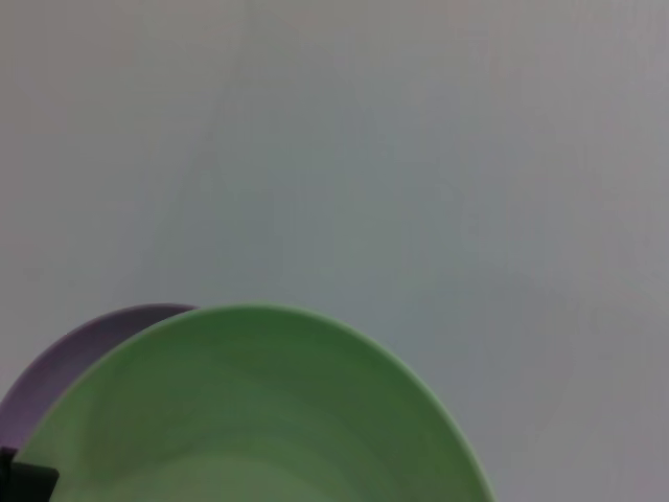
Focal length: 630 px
### Depth reading at the point at (494, 391)? Roughly is fine. Don't use digits.
Fifty-three centimetres.

### What is the direct line distance between the point at (332, 236) and the point at (595, 383)? Roughly is fine. Don't use digits.
Twenty-six centimetres.

### What's the camera depth reading for the point at (332, 236)? Roughly is fine. Don't use digits.
Fifty-nine centimetres.

### what is distance between the point at (115, 218) and the point at (393, 345)
Roughly is fine. Don't use digits.
Thirty centimetres.

### Quick one: the point at (595, 383) or the point at (115, 218), which is farther out from the camera?
The point at (115, 218).

### Could you tell me how far apart the point at (494, 391) and the point at (166, 59) really are? Roughly is fine. Don't use digits.
Forty-six centimetres.

### Distance of the point at (434, 23) from the lens? Roughly is fine. Don't use digits.
Sixty-two centimetres.

### I need to know: is the point at (393, 345) over 30 centimetres from the camera?
Yes.

